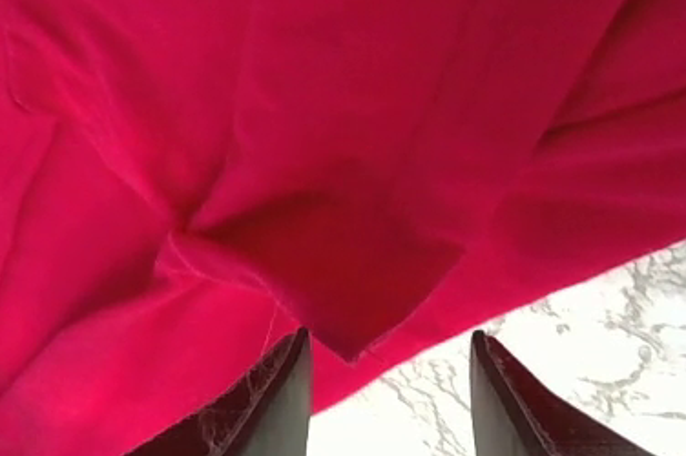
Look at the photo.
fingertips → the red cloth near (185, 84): 82 mm
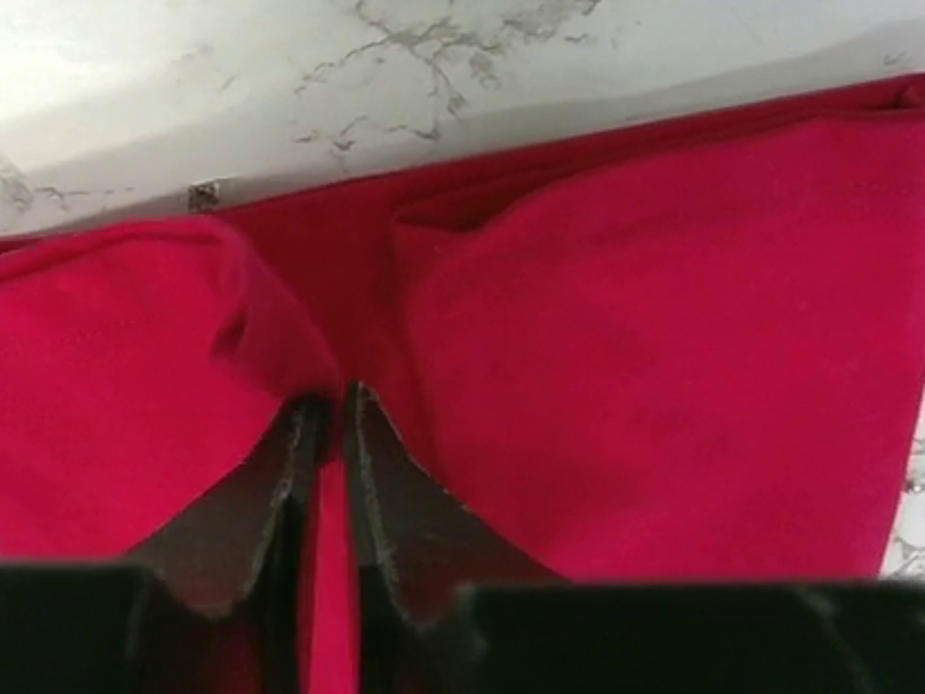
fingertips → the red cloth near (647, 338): 78 mm
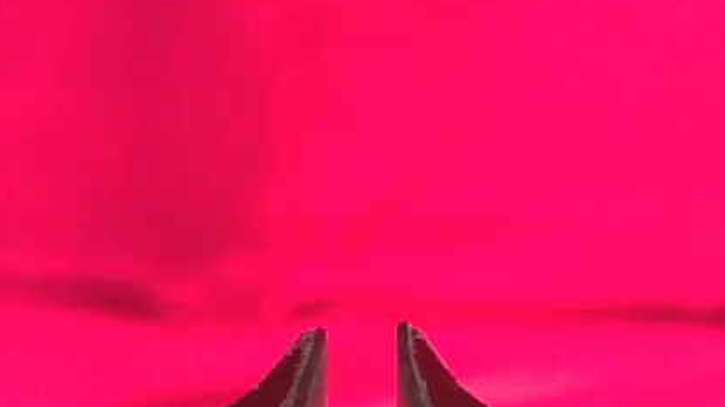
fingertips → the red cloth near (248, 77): 73 mm
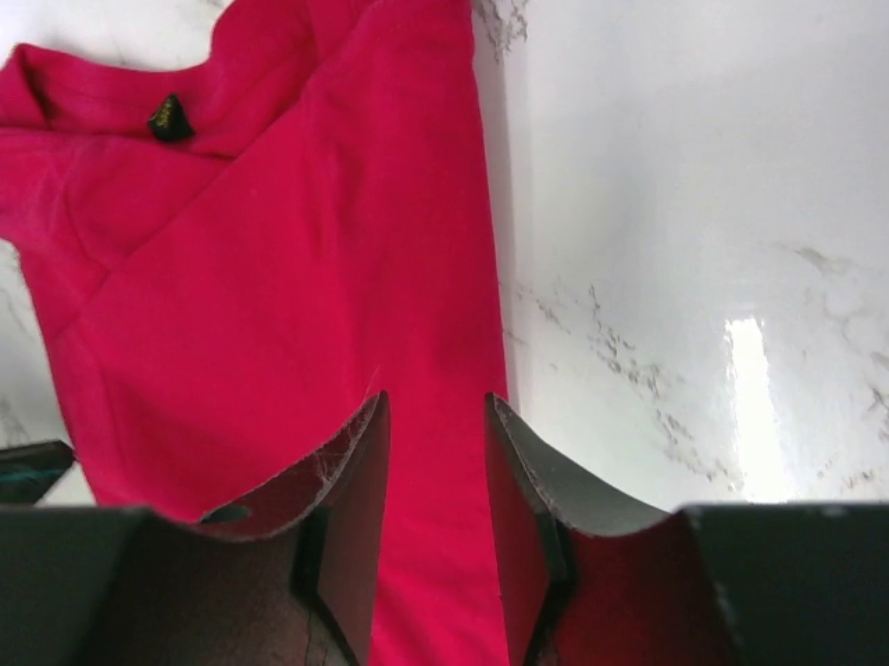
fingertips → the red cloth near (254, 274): 95 mm
